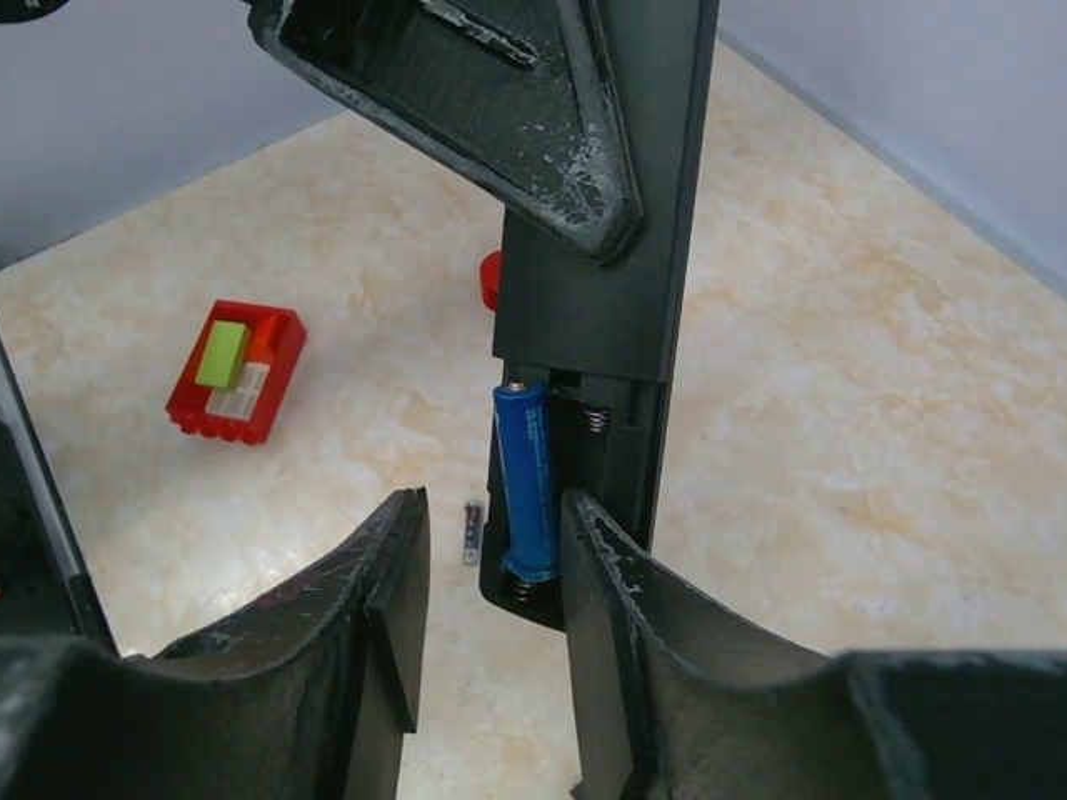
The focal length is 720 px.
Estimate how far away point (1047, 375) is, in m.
0.52
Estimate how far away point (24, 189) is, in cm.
63.0
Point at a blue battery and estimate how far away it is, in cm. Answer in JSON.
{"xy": [522, 400], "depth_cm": 14.1}
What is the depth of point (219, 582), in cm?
46.9
